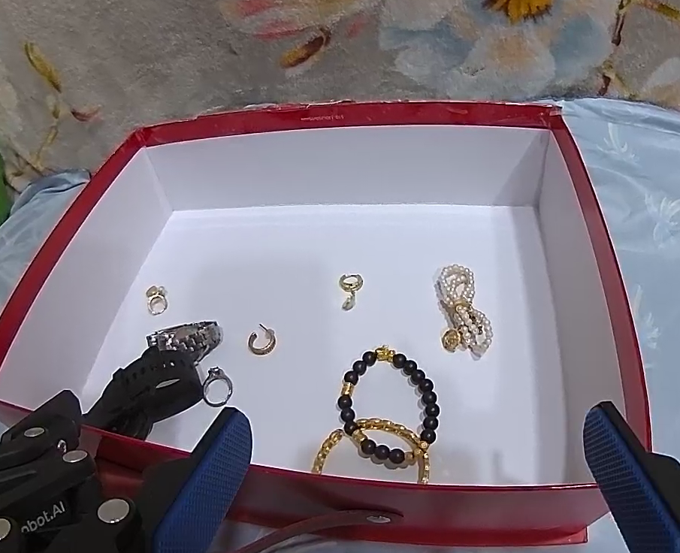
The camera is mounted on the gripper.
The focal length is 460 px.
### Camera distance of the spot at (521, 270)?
296 mm

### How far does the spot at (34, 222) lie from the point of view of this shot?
449 mm

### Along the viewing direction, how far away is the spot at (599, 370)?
185 mm

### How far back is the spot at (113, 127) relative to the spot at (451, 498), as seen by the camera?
324 mm

